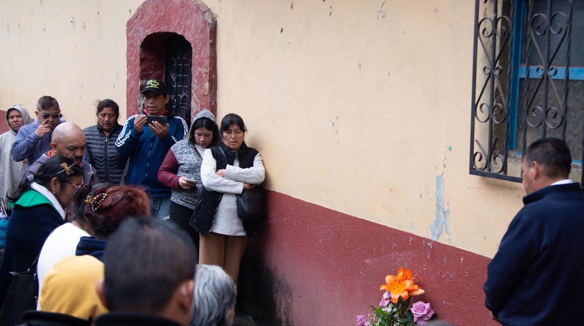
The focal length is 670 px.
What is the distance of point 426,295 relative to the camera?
165 inches

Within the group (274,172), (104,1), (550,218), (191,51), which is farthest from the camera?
(104,1)

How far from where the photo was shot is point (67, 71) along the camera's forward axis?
10539 mm

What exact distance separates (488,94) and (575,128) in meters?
0.51

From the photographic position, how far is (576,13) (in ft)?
11.3

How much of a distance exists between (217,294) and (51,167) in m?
2.04

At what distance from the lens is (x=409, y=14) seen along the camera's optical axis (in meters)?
4.26

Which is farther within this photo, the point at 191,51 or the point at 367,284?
the point at 191,51

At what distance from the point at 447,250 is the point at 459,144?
2.11 ft

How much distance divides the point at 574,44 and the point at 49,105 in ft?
16.4

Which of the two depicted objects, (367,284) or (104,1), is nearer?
(367,284)

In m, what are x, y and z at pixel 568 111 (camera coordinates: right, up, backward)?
(1.46, 0.27, -3.50)

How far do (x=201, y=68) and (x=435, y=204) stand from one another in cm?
343

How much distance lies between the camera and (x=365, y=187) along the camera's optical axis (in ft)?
15.4

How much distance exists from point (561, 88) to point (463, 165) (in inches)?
27.1

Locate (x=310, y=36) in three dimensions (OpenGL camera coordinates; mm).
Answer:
(148, 1005, -5281)

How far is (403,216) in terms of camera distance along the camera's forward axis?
171 inches

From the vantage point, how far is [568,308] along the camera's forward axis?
296 centimetres

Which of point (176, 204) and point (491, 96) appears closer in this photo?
point (491, 96)

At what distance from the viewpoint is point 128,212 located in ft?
10.1

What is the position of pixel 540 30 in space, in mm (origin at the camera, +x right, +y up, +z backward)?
(1329, 711, -3564)

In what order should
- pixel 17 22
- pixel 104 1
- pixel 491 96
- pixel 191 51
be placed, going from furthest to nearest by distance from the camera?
1. pixel 17 22
2. pixel 104 1
3. pixel 191 51
4. pixel 491 96

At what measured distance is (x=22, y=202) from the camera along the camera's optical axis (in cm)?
387
